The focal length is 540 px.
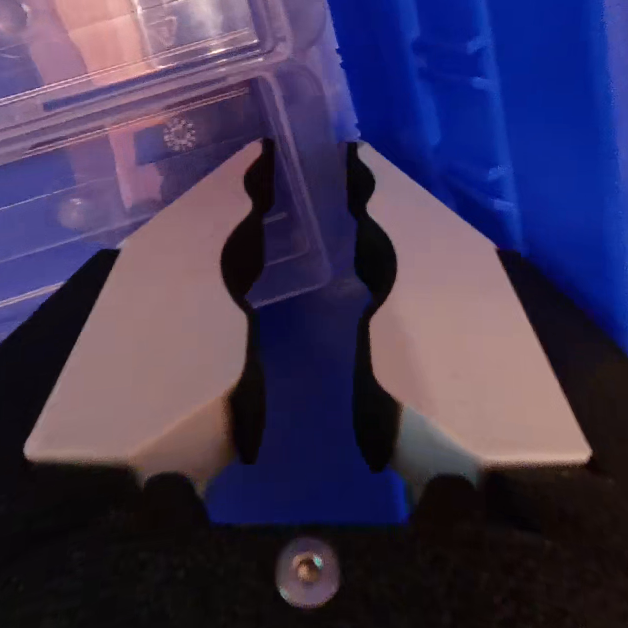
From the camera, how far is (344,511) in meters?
0.216

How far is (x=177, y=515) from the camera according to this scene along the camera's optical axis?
2.48 inches

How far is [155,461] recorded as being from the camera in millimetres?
69

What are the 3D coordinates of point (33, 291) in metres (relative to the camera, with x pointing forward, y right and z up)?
(0.167, -0.086, 0.009)

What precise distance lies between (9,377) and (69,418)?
0.040ft

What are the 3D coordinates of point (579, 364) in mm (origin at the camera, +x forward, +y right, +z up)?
(78, 37, -6)

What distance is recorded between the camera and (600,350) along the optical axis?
0.080m

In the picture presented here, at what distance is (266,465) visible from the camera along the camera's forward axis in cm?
21.0

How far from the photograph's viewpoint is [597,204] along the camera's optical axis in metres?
0.078

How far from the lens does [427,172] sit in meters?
0.124

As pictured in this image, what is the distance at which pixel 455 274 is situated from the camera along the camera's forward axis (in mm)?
91

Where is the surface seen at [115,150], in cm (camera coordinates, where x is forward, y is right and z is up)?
(15.1, -5.9, 4.9)

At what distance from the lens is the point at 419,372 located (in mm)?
77
